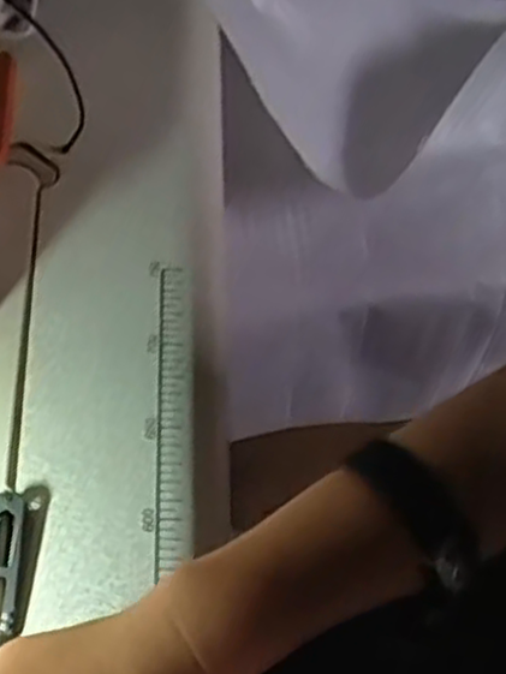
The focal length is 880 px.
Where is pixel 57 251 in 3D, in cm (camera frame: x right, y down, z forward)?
(-11.4, -4.8, 52.5)

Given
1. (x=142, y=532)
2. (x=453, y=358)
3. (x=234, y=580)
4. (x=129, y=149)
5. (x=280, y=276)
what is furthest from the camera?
(x=453, y=358)

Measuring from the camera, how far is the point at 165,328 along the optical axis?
49.5cm

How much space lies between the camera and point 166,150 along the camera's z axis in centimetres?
59.1

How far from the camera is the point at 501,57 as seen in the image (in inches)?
28.86

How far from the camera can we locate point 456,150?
0.734 metres

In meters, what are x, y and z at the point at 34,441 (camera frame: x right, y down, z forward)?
(-0.114, 0.055, 0.453)

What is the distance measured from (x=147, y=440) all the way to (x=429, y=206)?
38.7cm

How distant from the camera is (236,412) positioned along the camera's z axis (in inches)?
31.61

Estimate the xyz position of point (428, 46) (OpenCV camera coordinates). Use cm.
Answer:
(15.9, -26.0, 84.7)

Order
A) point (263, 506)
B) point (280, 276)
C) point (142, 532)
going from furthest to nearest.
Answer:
1. point (263, 506)
2. point (280, 276)
3. point (142, 532)

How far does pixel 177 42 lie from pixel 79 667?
0.419 metres

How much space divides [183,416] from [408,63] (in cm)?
49.0

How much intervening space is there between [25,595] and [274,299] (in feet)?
1.231

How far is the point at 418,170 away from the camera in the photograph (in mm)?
733

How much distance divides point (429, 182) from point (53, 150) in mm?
319

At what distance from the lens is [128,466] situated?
0.447 m

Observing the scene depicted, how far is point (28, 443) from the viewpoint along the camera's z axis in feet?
1.488

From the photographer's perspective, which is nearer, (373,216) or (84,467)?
(84,467)

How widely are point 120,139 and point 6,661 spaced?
0.344 meters

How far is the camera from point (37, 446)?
45.2 centimetres

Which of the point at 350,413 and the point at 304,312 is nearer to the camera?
the point at 304,312

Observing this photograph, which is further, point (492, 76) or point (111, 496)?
point (492, 76)
